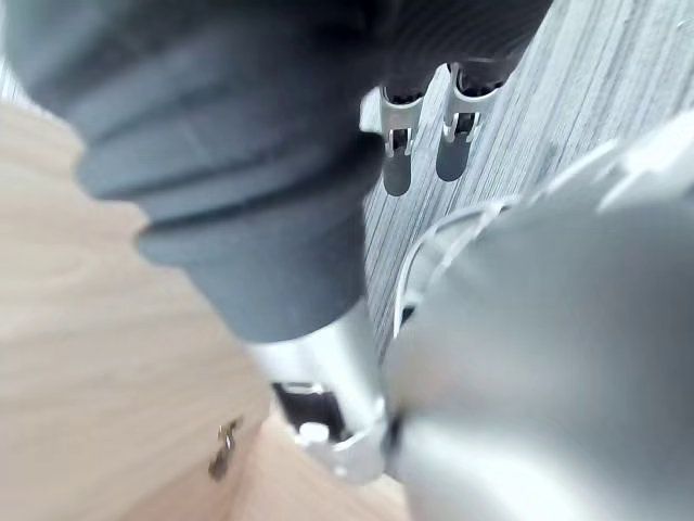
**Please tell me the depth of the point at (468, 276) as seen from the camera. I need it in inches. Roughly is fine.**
roughly 4 inches

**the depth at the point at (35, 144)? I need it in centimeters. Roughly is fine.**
roughly 27 centimeters

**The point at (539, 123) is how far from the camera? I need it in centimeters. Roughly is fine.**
roughly 54 centimeters

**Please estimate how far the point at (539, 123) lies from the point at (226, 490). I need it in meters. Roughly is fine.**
roughly 0.83 meters

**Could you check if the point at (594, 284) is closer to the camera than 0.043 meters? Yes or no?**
no

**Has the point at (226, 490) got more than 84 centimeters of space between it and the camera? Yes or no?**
no

